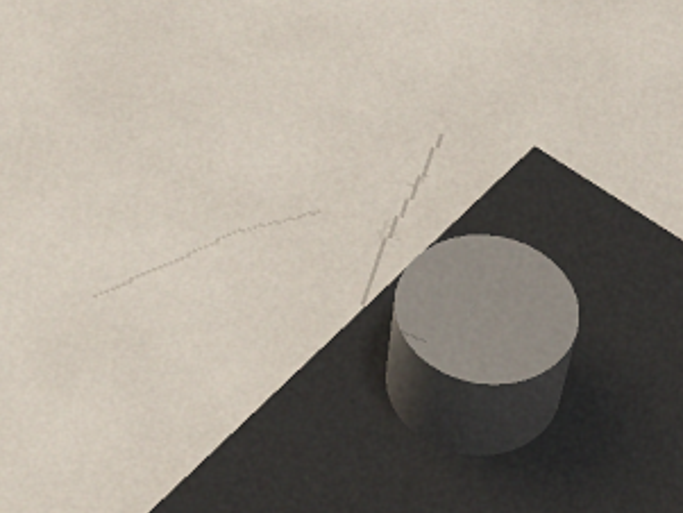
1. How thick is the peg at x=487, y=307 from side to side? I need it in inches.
1.1 in
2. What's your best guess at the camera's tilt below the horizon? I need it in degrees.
52 deg
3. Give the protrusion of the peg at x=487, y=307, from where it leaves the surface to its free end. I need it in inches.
0.7 in
